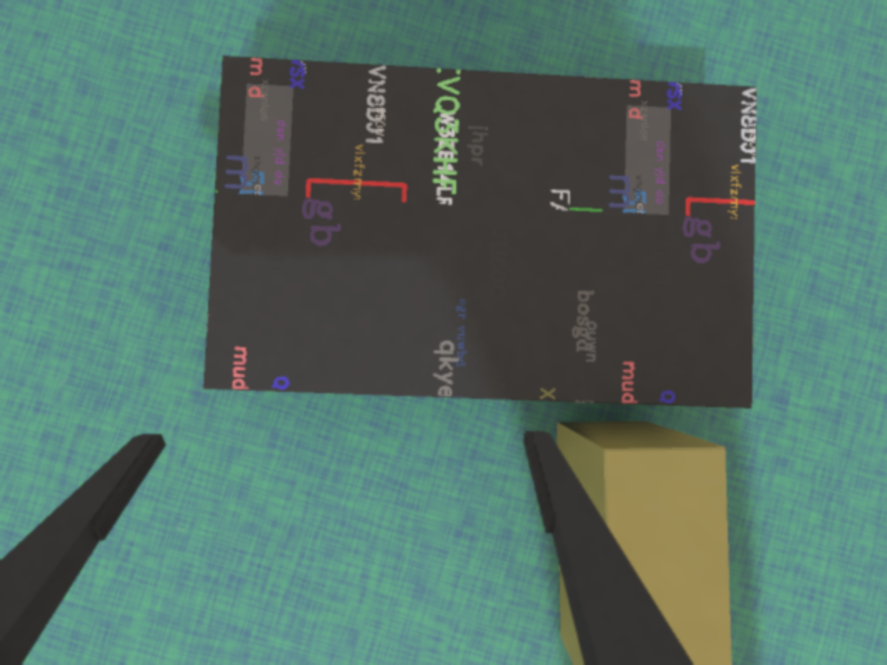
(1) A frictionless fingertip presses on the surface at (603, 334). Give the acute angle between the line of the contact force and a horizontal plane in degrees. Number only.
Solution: 90
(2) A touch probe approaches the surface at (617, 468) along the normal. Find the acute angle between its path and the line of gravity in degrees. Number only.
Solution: 0
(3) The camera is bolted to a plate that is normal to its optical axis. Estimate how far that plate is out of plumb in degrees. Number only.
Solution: 87
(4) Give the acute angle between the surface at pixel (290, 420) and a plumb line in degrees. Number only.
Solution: 90
